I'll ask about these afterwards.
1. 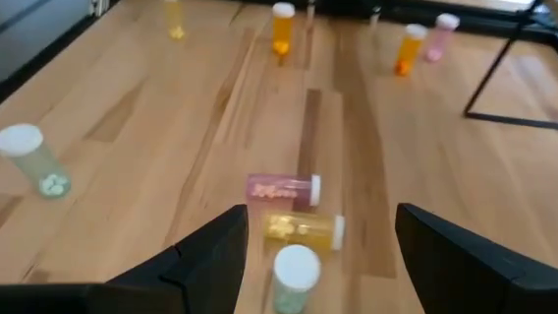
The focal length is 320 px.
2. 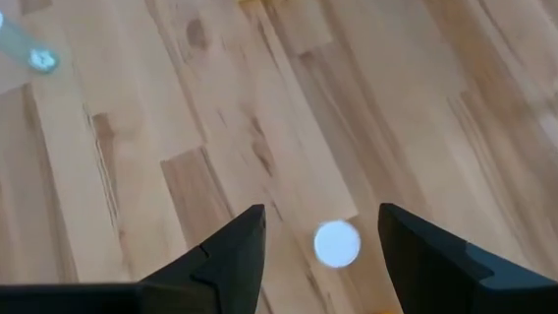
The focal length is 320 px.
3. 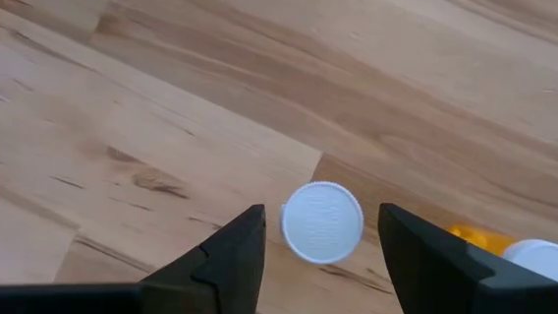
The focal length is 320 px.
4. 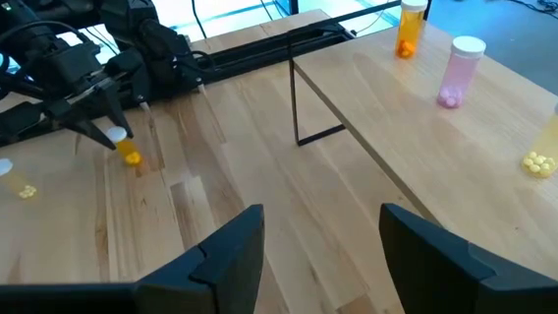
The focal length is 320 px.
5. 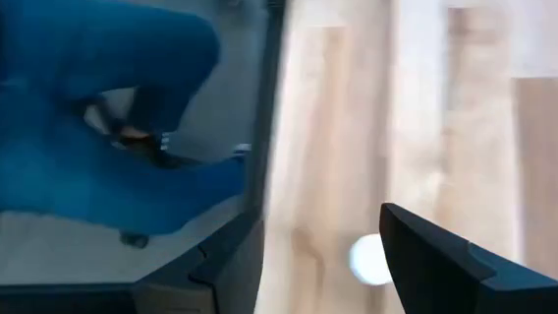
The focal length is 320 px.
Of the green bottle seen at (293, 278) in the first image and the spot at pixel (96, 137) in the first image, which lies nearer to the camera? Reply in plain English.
The nearer to the camera, of the green bottle seen at (293, 278) in the first image and the spot at pixel (96, 137) in the first image, is the green bottle seen at (293, 278) in the first image.

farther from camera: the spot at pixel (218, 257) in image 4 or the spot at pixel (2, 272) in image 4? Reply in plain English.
Of the spot at pixel (218, 257) in image 4 and the spot at pixel (2, 272) in image 4, the one farther from the camera is the spot at pixel (2, 272) in image 4.

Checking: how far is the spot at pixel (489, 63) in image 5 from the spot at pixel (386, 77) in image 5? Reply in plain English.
The straight-line distance between the spot at pixel (489, 63) in image 5 and the spot at pixel (386, 77) in image 5 is 7.7cm.

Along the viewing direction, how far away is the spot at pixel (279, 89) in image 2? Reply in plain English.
By my estimate, the spot at pixel (279, 89) in image 2 is 27.0cm from the camera.

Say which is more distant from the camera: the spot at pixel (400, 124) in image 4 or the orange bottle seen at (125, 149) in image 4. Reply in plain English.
Between the orange bottle seen at (125, 149) in image 4 and the spot at pixel (400, 124) in image 4, the one that lies farther from the camera is the orange bottle seen at (125, 149) in image 4.

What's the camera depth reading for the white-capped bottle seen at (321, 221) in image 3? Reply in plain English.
By my estimate, the white-capped bottle seen at (321, 221) in image 3 is 9.9cm from the camera.

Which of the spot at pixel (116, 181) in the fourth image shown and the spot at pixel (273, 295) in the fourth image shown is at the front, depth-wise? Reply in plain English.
Comparing how far the spot at pixel (116, 181) in the fourth image shown and the spot at pixel (273, 295) in the fourth image shown are from the camera, the nearer is the spot at pixel (273, 295) in the fourth image shown.

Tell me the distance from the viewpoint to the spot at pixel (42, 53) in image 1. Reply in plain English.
The camera is separated from the spot at pixel (42, 53) in image 1 by 40.9cm.

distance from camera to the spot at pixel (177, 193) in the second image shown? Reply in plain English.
The z-distance from the camera to the spot at pixel (177, 193) in the second image shown is 25.9cm.

